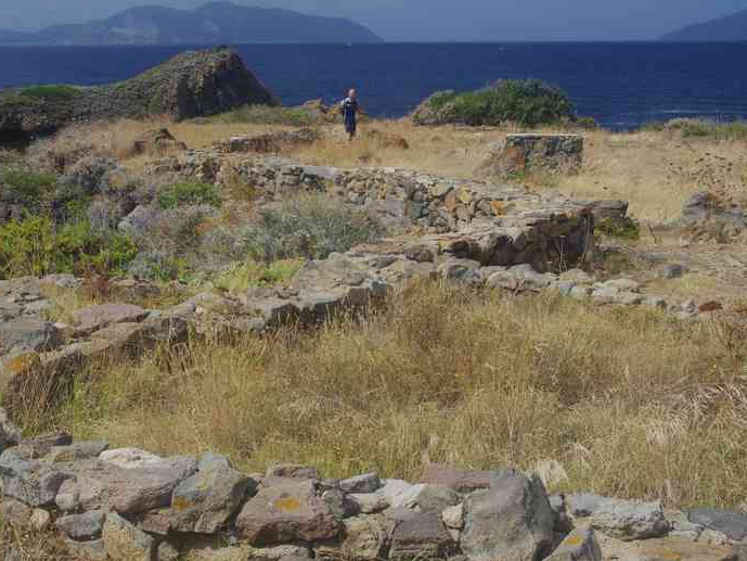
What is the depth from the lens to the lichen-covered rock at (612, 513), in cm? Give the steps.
Edge pixels: (569, 510), (669, 523)
True span across the line of sight ≈ 36.5 cm
Apparent span = √((669 - 569)² + (523 - 510)²) = 101 px
Focal length ≈ 1200 px
Distance = focal length · true span / apparent span = 1200 · 36.5 / 101 = 433.7 cm
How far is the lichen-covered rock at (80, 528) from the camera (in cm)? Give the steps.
Edge pixels: (56, 526), (105, 519)
True span across the line of sight ≈ 18.5 cm
Apparent span = √((105 - 56)² + (526 - 519)²) = 49 px
Distance = focal length · true span / apparent span = 1200 · 18.5 / 49 = 453.1 cm
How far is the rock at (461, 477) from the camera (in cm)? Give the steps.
Edge pixels: (421, 475), (489, 483)
True span across the line of sight ≈ 27.0 cm
Apparent span = √((489 - 421)² + (483 - 475)²) = 68 px
Distance = focal length · true span / apparent span = 1200 · 27.0 / 68 = 476.5 cm
